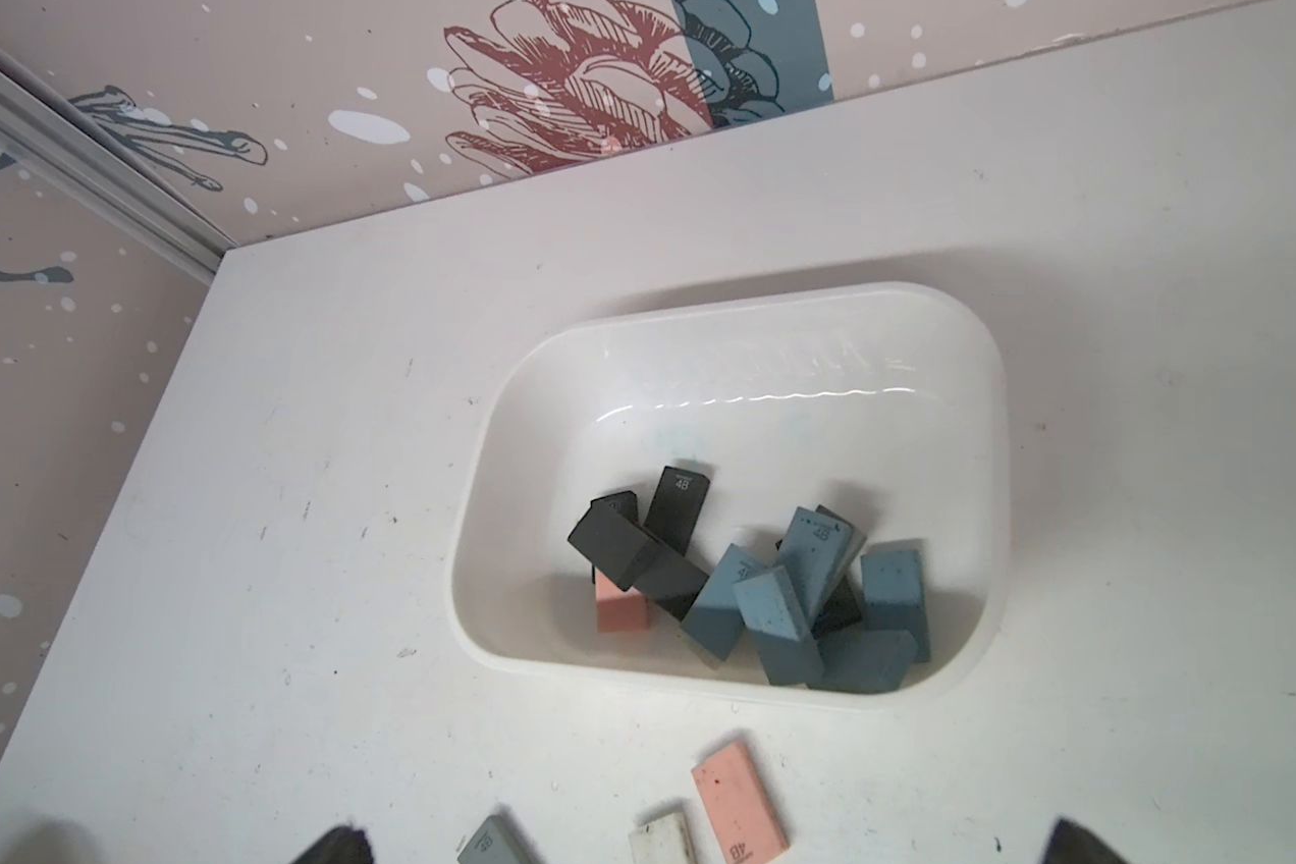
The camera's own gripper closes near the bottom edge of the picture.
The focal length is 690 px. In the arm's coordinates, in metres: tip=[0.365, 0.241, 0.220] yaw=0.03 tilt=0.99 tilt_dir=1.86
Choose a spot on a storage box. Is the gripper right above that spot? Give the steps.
Storage box: pixel (778, 333)
Spot straight below the gripper: (899, 855)
Error right in the image ~ -0.024 m
Error up in the image ~ 0.204 m
Image right, in the arm's axes = (cos(yaw), sin(yaw)) = (cos(0.03), sin(0.03)) = (1.000, 0.030)
Image up, in the arm's axes = (-sin(yaw), cos(yaw)) = (-0.030, 1.000)
Move = error right * image right + error up * image up = -0.024 * (1.000, 0.030) + 0.204 * (-0.030, 1.000) = (-0.030, 0.203) m
Target = tip + move = (0.365, 0.241) + (-0.030, 0.203) = (0.335, 0.444) m
Distance to move = sqrt((-0.030)**2 + 0.203**2) = 0.205 m
Lined up (within 0.02 m)? 0.205 >= 0.02, so no
